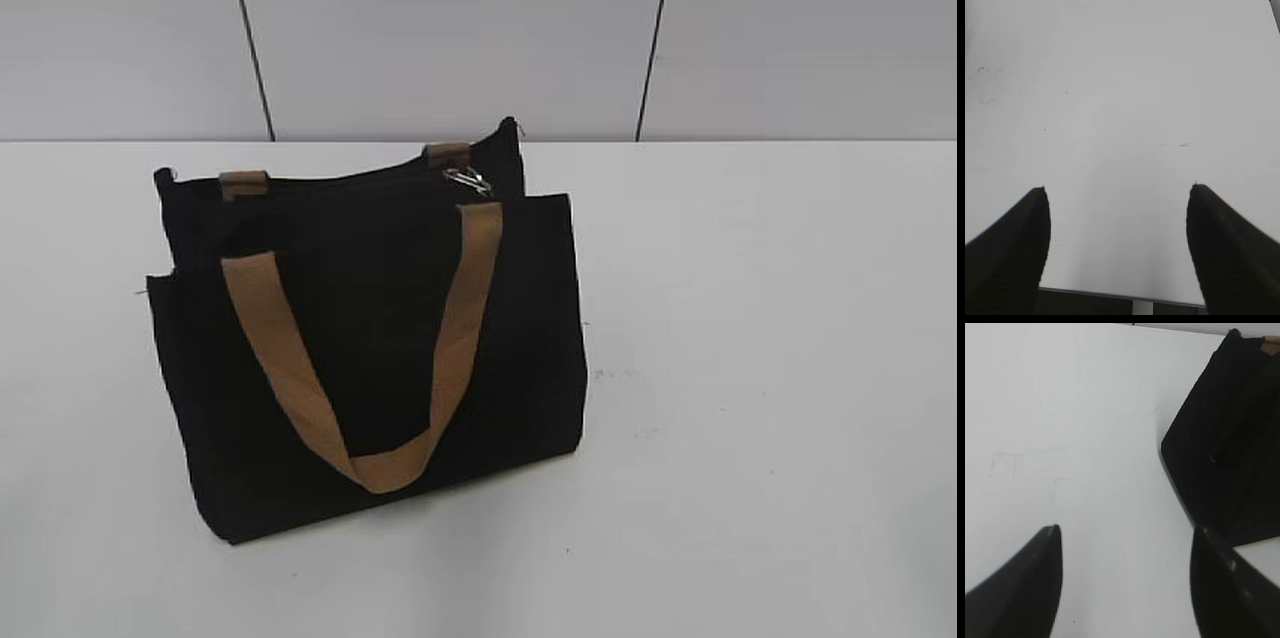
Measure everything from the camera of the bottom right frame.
<question>Quick check: fingertips to the bag seen at (1244, 451), along the approach axis, how far? Give it in meters.</question>
<answer>0.218 m</answer>
<question>Horizontal alignment with the bag seen at (1244, 451) requires moving which way, left or right?</question>
<answer>right</answer>
